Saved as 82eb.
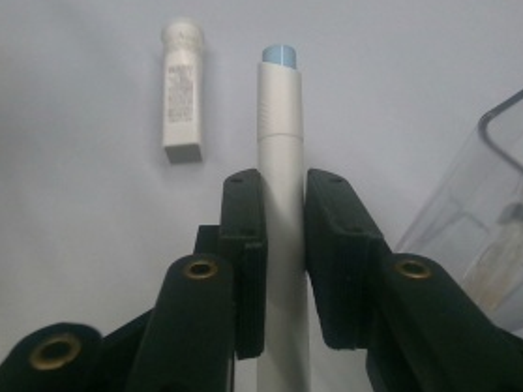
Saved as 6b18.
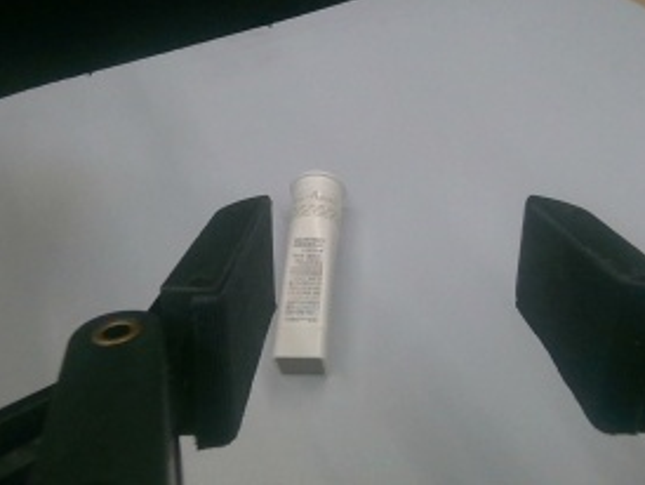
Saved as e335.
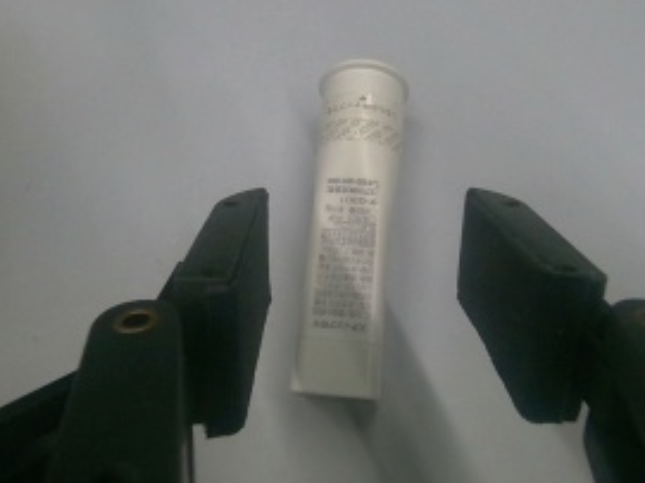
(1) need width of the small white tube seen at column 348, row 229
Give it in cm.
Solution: 1.8 cm
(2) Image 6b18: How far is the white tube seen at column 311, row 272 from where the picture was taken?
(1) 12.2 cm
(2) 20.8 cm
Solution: 2
